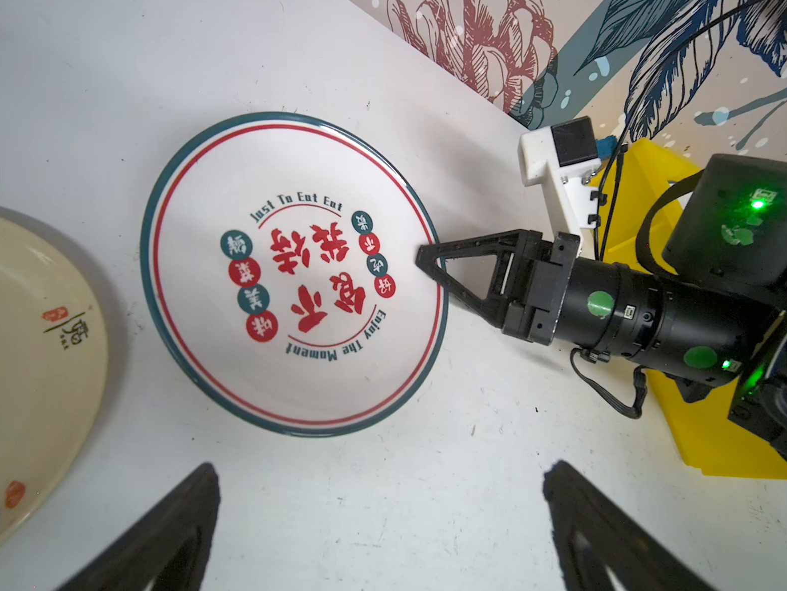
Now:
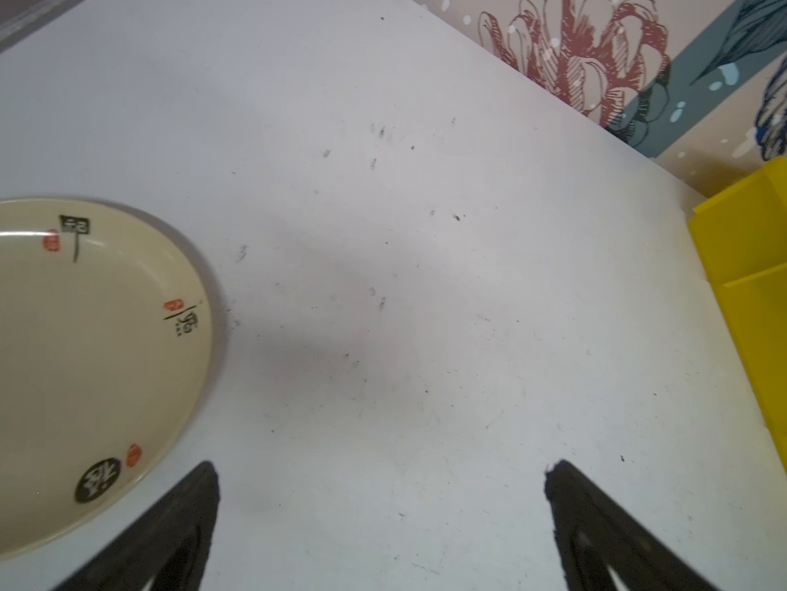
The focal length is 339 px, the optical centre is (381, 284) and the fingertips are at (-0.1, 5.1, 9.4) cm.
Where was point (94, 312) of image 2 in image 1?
out of view
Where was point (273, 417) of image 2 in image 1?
[191, 424]
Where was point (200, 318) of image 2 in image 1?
[91, 326]
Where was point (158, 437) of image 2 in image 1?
[46, 467]
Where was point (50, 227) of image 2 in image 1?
out of view
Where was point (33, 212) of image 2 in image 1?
out of view
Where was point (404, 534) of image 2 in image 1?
[344, 517]
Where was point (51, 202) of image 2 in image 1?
out of view
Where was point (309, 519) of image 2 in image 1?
[242, 521]
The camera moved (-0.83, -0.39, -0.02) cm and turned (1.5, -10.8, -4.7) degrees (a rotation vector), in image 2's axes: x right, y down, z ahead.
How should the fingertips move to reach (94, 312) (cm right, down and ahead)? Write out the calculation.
In image 1: out of view, so can't triangulate
Estimated depth ≈ 17.7 cm
Right of the camera = (x − centre x) × depth / focal length = (94 − 381) × 17.7 / 339 = -15.0 cm
Down from the camera = (y − centre y) × depth / focal length = (312 − 284) × 17.7 / 339 = 1.5 cm
From the fingertips = (right, down, depth) − fingertips = (-15.0, 1.5, 17.7) − (-0.1, 5.1, 9.4) = (-14.9, -3.6, 8.3) cm
Between the fingers? no
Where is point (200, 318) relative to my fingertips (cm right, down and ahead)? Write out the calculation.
In image 1: (91, 326)
Lens distortion: small
Corrected for the turn = (91, 326) rotated by (-1.5, 10.8, 4.7) degrees = (184, 311)
Shift in x = 184 − 200 = -16 px
Pixels from centre = 184 − 381 = -197 px
Depth = (focal length × move right − pixels from centre × move ahead) / shift = (339 × (-0.83) − (-197) × (-0.02)) / (-16) = (-281.37 − 3.94) / (-16) = -285.31 / (-16) = 17.8 cm
Right of the camera ≈ -9.5 cm
Down from the camera ≈ 1.6 cm
From the fingertips = (right, down, depth) − fingertips = (-9.5, 1.6, 17.8) − (-0.1, 5.1, 9.4) = (-9.4, -3.5, 8.4) cm
Between the fingers? no
